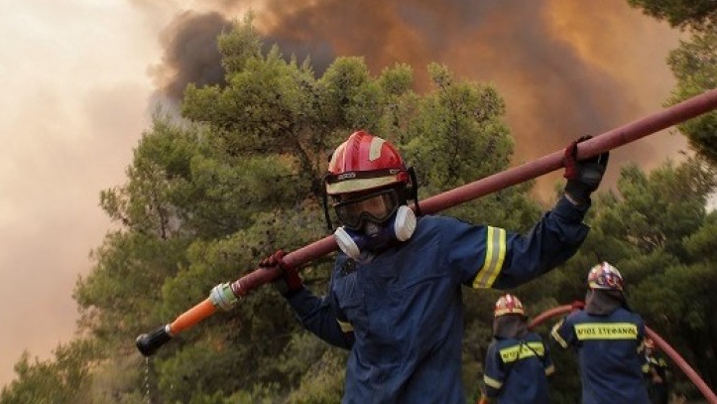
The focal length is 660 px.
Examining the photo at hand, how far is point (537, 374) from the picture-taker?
687cm

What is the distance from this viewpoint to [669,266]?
20321 mm

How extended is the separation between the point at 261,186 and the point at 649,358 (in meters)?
7.91

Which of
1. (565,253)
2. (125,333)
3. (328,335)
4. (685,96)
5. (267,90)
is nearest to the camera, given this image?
(565,253)

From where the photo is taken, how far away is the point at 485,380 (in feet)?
23.0

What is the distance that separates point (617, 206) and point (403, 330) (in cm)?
2192

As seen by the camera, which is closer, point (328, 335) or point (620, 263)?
point (328, 335)

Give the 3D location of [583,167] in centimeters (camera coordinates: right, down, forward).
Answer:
(98, -15, 289)

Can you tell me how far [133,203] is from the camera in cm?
1765

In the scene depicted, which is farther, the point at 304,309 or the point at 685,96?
the point at 685,96

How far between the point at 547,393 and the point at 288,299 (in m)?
4.20

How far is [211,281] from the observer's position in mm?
12227

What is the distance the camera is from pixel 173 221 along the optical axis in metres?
17.1

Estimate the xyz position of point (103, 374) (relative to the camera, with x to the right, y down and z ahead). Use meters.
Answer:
(-4.50, 3.04, 11.43)

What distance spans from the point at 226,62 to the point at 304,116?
4.81 metres

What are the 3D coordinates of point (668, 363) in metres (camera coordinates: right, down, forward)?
(10.32, 5.38, 21.81)

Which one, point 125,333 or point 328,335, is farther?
point 125,333

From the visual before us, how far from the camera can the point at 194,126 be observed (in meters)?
19.1

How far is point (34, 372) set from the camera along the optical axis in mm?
5055

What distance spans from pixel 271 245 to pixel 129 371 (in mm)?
5807

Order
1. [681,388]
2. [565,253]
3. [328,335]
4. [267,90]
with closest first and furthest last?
[565,253] → [328,335] → [267,90] → [681,388]

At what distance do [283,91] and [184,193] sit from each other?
4931 millimetres

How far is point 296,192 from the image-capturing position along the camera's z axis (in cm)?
1338
